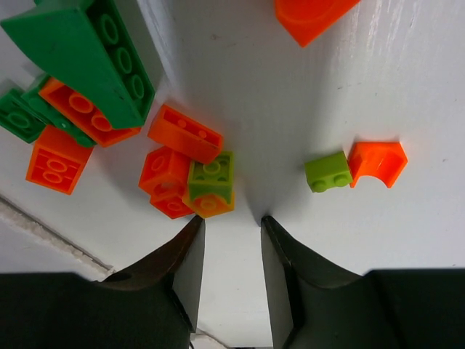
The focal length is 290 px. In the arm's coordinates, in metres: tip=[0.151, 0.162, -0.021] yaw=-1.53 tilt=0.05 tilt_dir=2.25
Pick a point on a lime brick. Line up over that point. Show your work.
Lime brick: pixel (328, 171)
Spot straight below the gripper: (232, 219)
Offset right in the picture ≈ 0.037 m
Offset up in the picture ≈ 0.048 m
Picture right, in the arm's axes = (cos(yaw), sin(yaw)) = (cos(-1.53), sin(-1.53)) = (0.041, -0.999)
Picture up, in the arm's axes = (-sin(yaw), cos(yaw)) = (0.999, 0.041)
Move = offset right · picture right + offset up · picture up = 0.037 · (0.041, -0.999) + 0.048 · (0.999, 0.041) = (0.049, -0.035) m
Goal = tip + move = (0.151, 0.162) + (0.049, -0.035) = (0.200, 0.127) m
Length of the move = √(0.049² + (-0.035)²) = 0.060 m
Lined up before the move (within 0.02 m)? 0.060 ≥ 0.02, so no
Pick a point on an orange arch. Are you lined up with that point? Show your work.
Orange arch: pixel (378, 161)
Spot straight below the gripper: (232, 219)
Offset right in the picture ≈ 0.055 m
Offset up in the picture ≈ 0.051 m
Picture right, in the arm's axes = (cos(yaw), sin(yaw)) = (cos(-1.53), sin(-1.53)) = (0.041, -0.999)
Picture up, in the arm's axes = (-sin(yaw), cos(yaw)) = (0.999, 0.041)
Move = offset right · picture right + offset up · picture up = 0.055 · (0.041, -0.999) + 0.051 · (0.999, 0.041) = (0.053, -0.053) m
Goal = tip + move = (0.151, 0.162) + (0.053, -0.053) = (0.204, 0.109) m
Length of the move = √(0.053² + (-0.053)²) = 0.075 m
Lined up (within 0.02 m)? 0.075 ≥ 0.02, so no
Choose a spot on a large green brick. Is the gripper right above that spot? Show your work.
Large green brick: pixel (94, 51)
Spot straight below the gripper: (232, 219)
Offset right in the picture ≈ -0.029 m
Offset up in the picture ≈ 0.098 m
Picture right, in the arm's axes = (cos(yaw), sin(yaw)) = (cos(-1.53), sin(-1.53)) = (0.041, -0.999)
Picture up, in the arm's axes = (-sin(yaw), cos(yaw)) = (0.999, 0.041)
Move = offset right · picture right + offset up · picture up = -0.029 · (0.041, -0.999) + 0.098 · (0.999, 0.041) = (0.097, 0.033) m
Goal = tip + move = (0.151, 0.162) + (0.097, 0.033) = (0.248, 0.195) m
Length of the move = √(0.097² + 0.033²) = 0.102 m
Lined up (within 0.02 m)? 0.102 ≥ 0.02, so no
